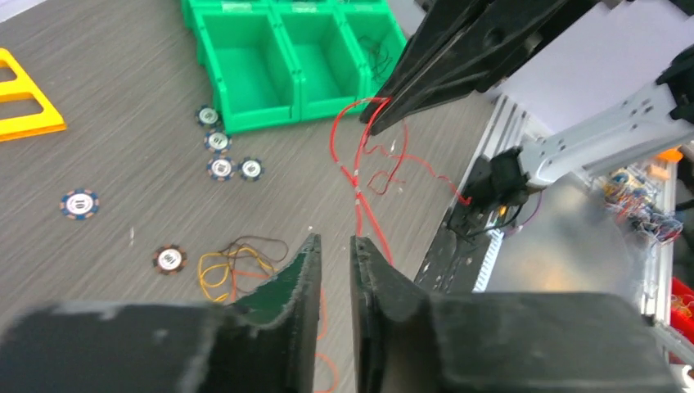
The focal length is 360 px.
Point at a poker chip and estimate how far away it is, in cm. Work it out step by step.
Pixel: (80, 200)
Endpoints: (75, 190), (84, 219)
Apparent size = √((84 - 75)² + (219 - 190)²) = 30 px
Physical size ≈ 4.0 cm
Distance = focal length · physical size / apparent size = 360 · 4.0 / 30 = 48.0 cm
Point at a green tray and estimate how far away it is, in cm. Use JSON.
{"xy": [292, 82], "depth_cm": 54.1}
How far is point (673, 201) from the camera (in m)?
0.96
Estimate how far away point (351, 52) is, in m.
0.60
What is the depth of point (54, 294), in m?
0.40
